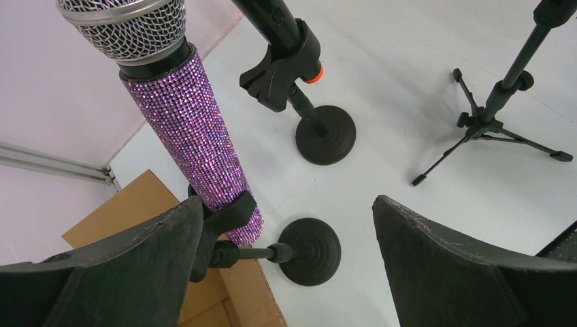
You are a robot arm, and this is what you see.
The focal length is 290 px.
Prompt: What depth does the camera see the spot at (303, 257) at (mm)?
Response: The distance between the lens and the spot at (303, 257) is 479mm.

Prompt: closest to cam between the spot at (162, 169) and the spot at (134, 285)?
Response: Of the spot at (162, 169) and the spot at (134, 285), the lower depth value goes to the spot at (134, 285).

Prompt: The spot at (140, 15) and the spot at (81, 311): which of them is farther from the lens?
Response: Between the spot at (140, 15) and the spot at (81, 311), the object deeper in the scene is the spot at (140, 15).

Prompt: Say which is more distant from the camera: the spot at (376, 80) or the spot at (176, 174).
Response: Between the spot at (176, 174) and the spot at (376, 80), the one that lies farther from the camera is the spot at (176, 174).

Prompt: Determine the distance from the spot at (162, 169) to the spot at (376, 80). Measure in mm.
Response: The segment joining the spot at (162, 169) and the spot at (376, 80) has a length of 494mm.

